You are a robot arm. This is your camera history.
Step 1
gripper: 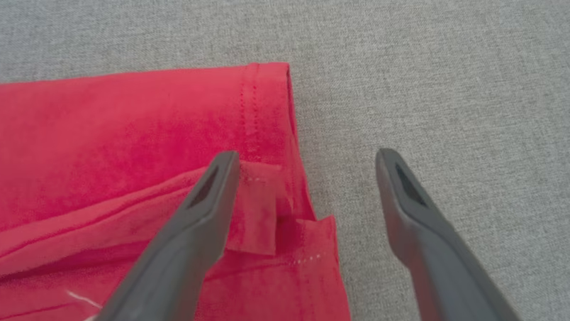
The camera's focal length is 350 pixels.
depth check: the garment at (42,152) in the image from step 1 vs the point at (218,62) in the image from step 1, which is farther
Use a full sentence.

Of the garment at (42,152) in the image from step 1 and the point at (218,62) in the image from step 1, the camera is farther from the point at (218,62) in the image from step 1.

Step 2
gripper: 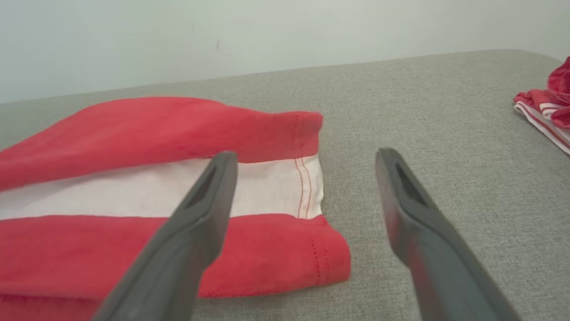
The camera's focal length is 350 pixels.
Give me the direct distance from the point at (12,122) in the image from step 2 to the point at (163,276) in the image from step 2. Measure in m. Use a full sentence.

distance from the point at (12,122) in the image from step 2 to the point at (163,276) in the image from step 2 is roughly 0.418 m

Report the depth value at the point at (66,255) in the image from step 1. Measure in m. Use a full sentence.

The scene depth at the point at (66,255) in the image from step 1 is 0.130 m.

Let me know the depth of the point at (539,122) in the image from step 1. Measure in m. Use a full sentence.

The scene depth at the point at (539,122) in the image from step 1 is 0.155 m.

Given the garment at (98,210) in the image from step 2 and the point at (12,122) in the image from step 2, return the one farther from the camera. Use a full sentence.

Between the garment at (98,210) in the image from step 2 and the point at (12,122) in the image from step 2, the one lying at greater depth is the point at (12,122) in the image from step 2.

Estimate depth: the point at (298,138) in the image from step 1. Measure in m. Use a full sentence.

The point at (298,138) in the image from step 1 sits 0.156 m from the camera.

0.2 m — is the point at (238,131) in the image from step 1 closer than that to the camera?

yes

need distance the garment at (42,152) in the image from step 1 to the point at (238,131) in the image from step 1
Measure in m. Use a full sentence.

The distance of the garment at (42,152) in the image from step 1 from the point at (238,131) in the image from step 1 is about 0.077 m.

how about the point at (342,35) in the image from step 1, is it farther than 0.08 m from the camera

yes

